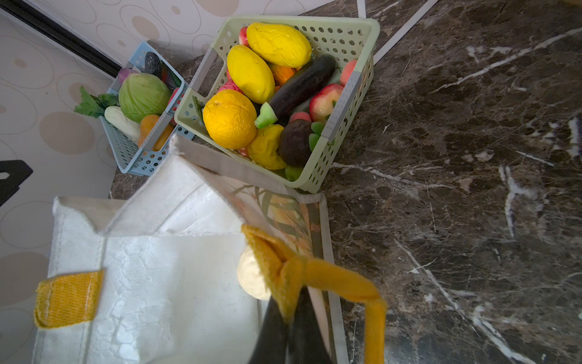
What's the z-distance of the spot at pixel 122,308 from the camera? Measure in m. Number only.
0.227
Tell me the distance between the spot at pixel 408,141 and the spot at pixel 66,176. Measure in m. Number only.
0.793
What's the depth of the spot at pixel 269,60 in this frame? Measure in m. Number only.
0.323
Please identify which of the spot at pixel 440,222 and the spot at pixel 66,176 is nearest the camera.
spot at pixel 440,222
nearer the camera? the spot at pixel 408,141 or the spot at pixel 67,127
spot at pixel 408,141
Work out how far the spot at pixel 278,325 is from the spot at pixel 67,127. Measure in m. Number only.
0.777
